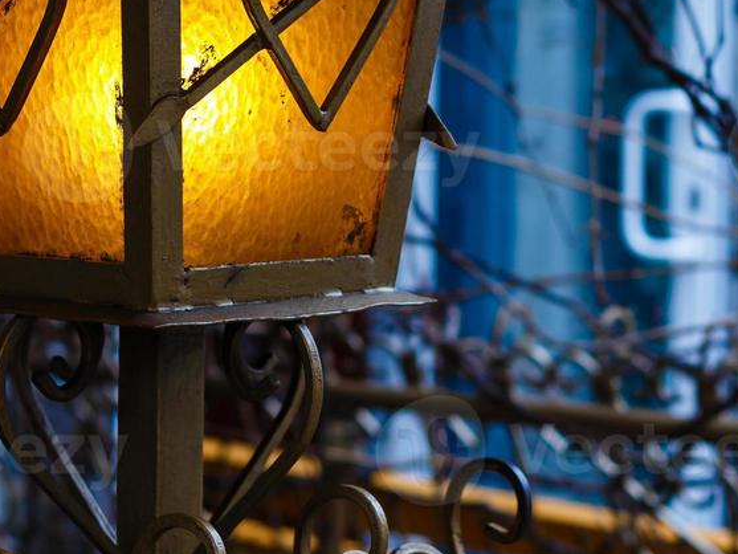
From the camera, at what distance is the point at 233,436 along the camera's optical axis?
3055 mm

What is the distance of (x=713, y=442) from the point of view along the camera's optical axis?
2236 mm

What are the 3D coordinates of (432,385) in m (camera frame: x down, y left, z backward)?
(0.15, -0.09, -2.61)

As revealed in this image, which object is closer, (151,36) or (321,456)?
(151,36)

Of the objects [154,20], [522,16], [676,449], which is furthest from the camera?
[522,16]

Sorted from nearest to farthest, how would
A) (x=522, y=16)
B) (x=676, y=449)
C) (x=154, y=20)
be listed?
(x=154, y=20)
(x=676, y=449)
(x=522, y=16)

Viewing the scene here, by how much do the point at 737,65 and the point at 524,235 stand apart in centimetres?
79

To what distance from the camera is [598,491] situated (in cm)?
247

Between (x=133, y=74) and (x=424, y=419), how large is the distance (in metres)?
1.73

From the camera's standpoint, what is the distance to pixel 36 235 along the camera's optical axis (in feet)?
3.72

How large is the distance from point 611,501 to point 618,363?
7.3 inches

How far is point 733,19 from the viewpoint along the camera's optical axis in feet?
16.4

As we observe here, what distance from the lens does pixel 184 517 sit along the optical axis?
1083mm

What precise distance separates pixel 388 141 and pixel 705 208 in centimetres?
378

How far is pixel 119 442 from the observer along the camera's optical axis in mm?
1212

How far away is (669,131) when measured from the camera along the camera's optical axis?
15.8 ft

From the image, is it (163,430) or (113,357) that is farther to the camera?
(113,357)

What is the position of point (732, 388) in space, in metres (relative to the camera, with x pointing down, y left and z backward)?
(0.14, -0.47, -2.44)

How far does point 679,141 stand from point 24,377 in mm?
3713

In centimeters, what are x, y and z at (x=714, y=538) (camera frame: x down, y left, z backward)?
(40, -52, -287)

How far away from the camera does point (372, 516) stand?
1.08 meters

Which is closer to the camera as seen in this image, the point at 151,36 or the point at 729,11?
the point at 151,36

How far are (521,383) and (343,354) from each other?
31cm
